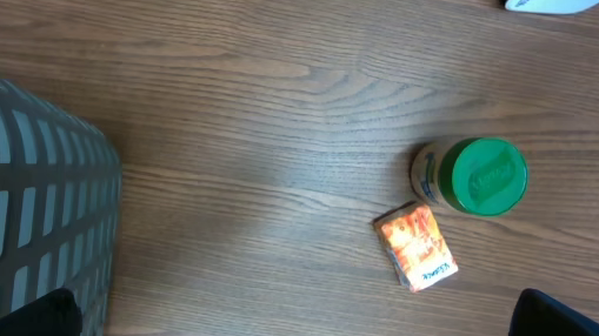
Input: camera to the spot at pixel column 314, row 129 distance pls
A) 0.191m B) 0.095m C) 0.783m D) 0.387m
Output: D
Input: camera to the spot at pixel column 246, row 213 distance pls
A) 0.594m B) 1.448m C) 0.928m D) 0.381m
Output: D
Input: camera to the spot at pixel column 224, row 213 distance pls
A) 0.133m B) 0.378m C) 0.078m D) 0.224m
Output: B
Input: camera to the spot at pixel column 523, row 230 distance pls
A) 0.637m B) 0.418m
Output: B
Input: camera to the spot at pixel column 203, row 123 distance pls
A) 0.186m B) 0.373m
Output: B
